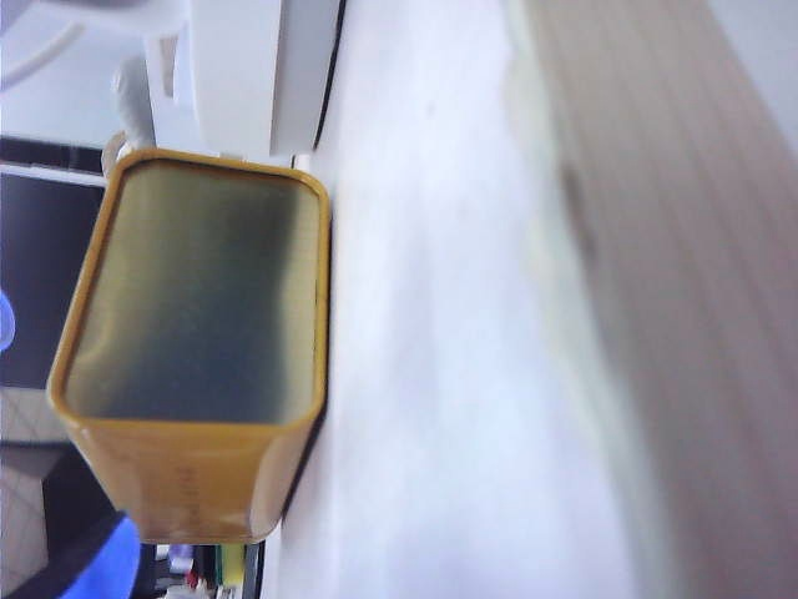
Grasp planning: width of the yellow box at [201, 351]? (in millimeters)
59 mm

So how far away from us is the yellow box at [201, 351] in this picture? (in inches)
5.3 in

